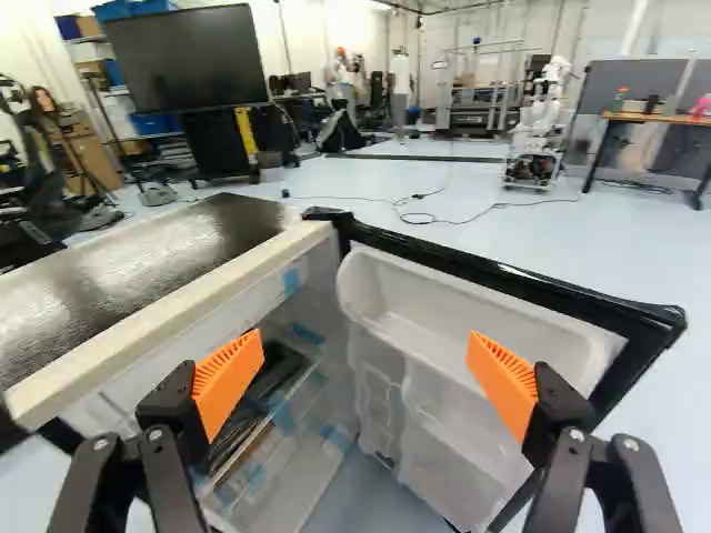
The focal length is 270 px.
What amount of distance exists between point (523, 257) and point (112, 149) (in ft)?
17.615

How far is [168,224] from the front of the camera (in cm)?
51.8

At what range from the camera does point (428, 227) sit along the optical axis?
2.279 m

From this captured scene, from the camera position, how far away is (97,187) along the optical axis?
3.099 meters

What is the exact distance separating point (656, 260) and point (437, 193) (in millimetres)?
1877

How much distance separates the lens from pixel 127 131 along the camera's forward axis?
3496 millimetres

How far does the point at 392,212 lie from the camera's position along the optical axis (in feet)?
8.561

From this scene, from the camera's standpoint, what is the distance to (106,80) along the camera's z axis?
298.8cm

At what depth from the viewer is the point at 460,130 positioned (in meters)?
5.327

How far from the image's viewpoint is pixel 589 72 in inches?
96.64

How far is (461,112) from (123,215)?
5769 mm

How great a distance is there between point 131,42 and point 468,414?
14.079ft

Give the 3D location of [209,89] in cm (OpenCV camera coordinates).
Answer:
(-186.7, -224.0, 309.3)

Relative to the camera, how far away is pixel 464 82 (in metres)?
5.887

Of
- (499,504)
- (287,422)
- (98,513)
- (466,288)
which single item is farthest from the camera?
(287,422)

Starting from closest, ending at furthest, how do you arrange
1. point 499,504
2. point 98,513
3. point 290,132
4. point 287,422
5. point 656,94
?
point 98,513
point 499,504
point 287,422
point 656,94
point 290,132

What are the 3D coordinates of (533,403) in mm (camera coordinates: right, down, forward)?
(72, 55, 114)

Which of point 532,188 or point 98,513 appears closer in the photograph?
point 98,513

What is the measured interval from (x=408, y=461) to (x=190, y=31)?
13.289 feet

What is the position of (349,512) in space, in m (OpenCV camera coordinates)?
(-0.050, 0.675, 0.754)

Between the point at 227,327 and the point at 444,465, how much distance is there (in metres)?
0.521

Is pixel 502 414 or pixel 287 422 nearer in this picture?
pixel 502 414

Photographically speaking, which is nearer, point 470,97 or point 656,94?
point 656,94
